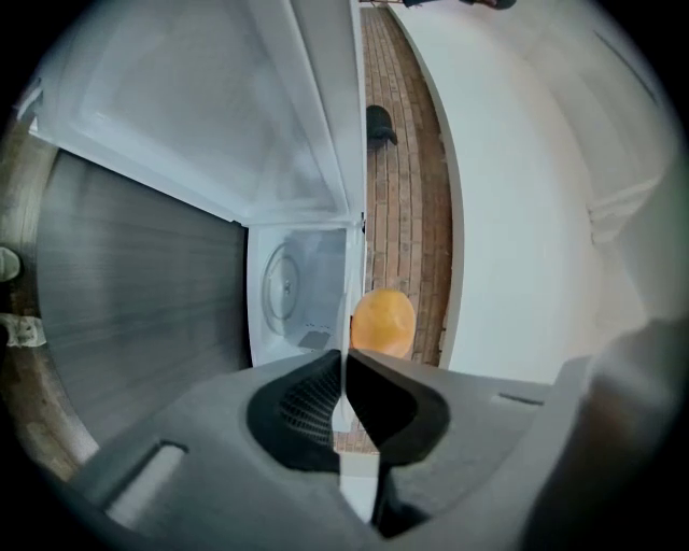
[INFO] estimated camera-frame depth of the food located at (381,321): 13 cm
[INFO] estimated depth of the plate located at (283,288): 41 cm
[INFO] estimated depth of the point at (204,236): 22 cm
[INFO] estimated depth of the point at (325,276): 54 cm
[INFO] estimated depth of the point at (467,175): 57 cm
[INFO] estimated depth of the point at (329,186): 17 cm
